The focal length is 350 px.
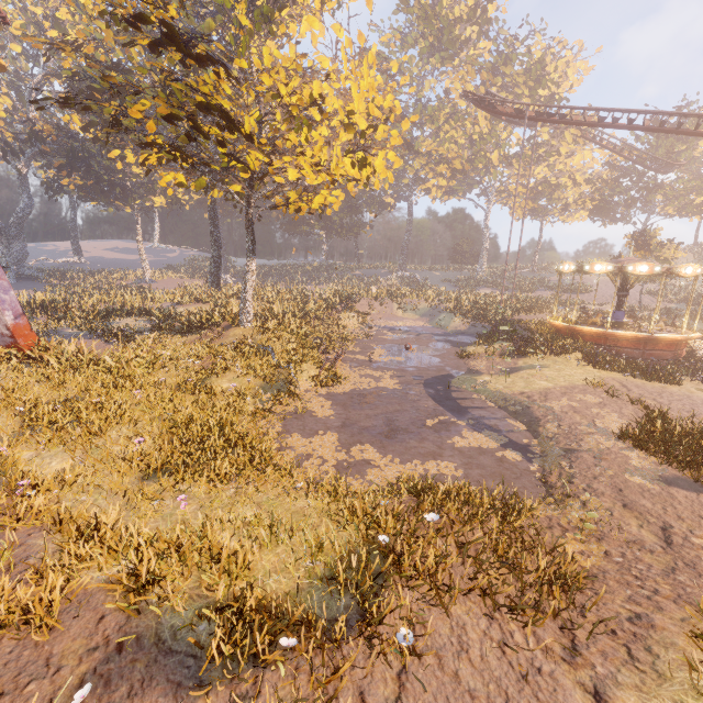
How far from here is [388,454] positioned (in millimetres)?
9141

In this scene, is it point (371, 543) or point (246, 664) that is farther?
point (371, 543)

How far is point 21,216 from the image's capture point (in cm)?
4638

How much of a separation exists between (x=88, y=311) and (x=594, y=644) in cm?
2764

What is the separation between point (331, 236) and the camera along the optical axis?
55.8m

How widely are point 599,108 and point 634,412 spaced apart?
76.7 feet

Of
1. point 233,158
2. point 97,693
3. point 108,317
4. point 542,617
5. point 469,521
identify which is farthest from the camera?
point 108,317

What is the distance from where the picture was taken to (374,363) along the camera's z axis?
18062 millimetres

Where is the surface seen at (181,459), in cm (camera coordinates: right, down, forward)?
(-363, 232, 752)

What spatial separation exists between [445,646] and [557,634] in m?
1.51

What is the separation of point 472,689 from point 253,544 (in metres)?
2.97

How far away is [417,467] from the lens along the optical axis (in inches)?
336

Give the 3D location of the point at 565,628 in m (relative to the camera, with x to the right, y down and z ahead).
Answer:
(2.64, 3.42, 4.34)

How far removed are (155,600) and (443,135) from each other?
54937 millimetres

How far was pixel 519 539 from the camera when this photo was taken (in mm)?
5723

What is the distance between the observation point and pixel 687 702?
3.48 meters

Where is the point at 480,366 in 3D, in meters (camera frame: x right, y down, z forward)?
(6.55, 0.75, 17.83)

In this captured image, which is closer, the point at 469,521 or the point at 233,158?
the point at 469,521

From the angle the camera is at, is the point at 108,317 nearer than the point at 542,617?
No

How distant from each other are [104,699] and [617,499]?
8.44 metres

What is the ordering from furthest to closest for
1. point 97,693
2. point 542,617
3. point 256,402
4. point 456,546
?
point 256,402 → point 456,546 → point 542,617 → point 97,693

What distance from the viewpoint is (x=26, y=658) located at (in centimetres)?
369

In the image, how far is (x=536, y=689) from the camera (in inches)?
147
